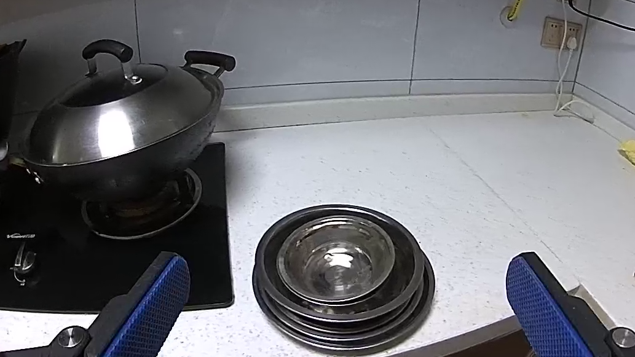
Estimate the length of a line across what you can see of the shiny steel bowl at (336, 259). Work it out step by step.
Real size ≈ 13.3 cm
Edges: (277, 269), (394, 250)
Size in the image = sqrt((394 - 277)^2 + (269 - 250)^2) = 119 px
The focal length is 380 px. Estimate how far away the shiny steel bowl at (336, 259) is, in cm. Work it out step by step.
Depth = focal length * real size / size in the image = 380 * 13.3 / 119 = 42.5 cm
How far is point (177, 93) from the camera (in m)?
0.45
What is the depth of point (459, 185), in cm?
63.6
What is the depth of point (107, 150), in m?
0.37
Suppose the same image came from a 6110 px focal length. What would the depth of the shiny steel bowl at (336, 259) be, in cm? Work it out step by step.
Depth = focal length * real size / size in the image = 6110 * 13.3 / 119 = 682.9 cm
